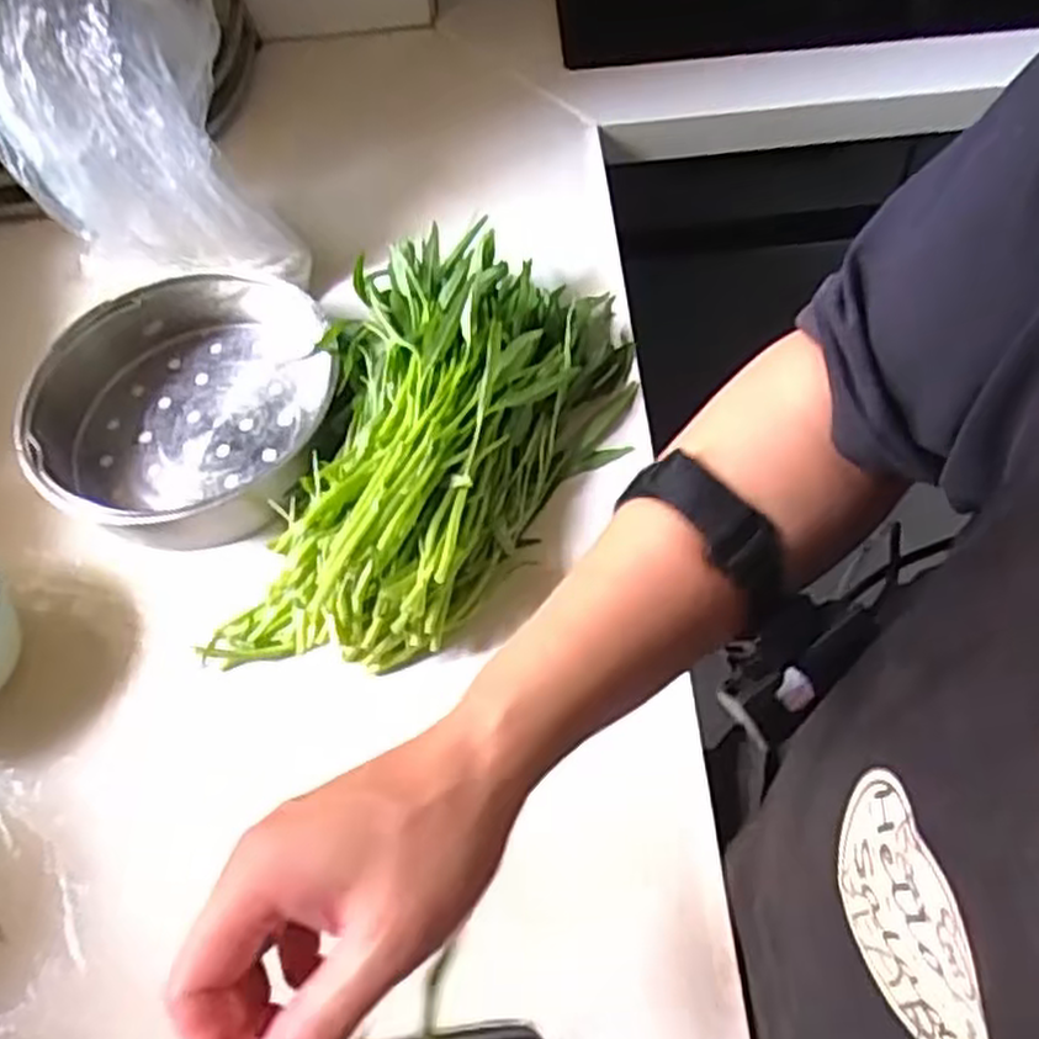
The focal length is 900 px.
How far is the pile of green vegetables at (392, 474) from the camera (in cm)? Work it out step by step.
Edges: (484, 219), (309, 652)
Physical span ≈ 32.2 cm
Apparent span = √((484 - 309)² + (652 - 219)²) = 467 px
Distance from the camera = focal length · physical span / apparent span = 900 · 32.2 / 467 = 62.1 cm
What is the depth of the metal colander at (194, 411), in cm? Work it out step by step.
Edges: (16, 413), (326, 411)
Physical span ≈ 22.7 cm
Apparent span = √((326 - 16)² + (413 - 411)²) = 310 px
Distance from the camera = focal length · physical span / apparent span = 900 · 22.7 / 310 = 65.9 cm
